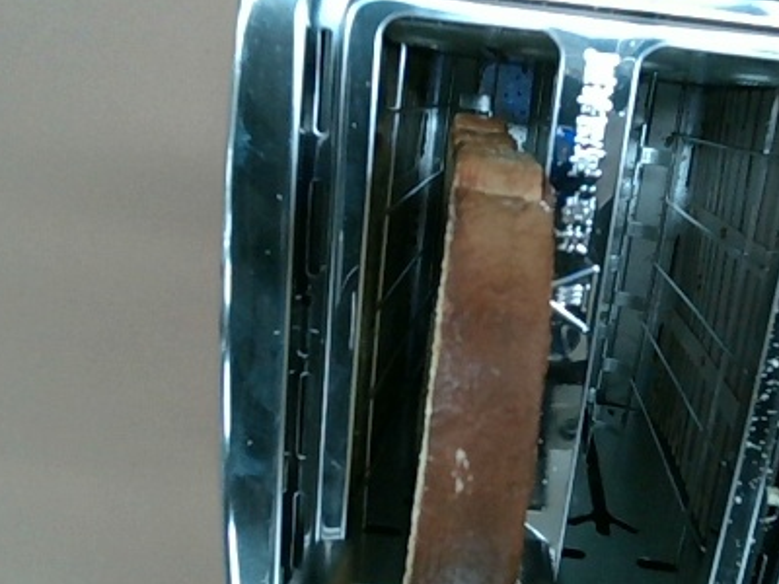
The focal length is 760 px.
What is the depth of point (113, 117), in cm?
33.8
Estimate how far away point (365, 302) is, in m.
0.169
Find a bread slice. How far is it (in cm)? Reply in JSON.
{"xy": [491, 335], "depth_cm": 12.4}
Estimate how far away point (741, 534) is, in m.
0.176
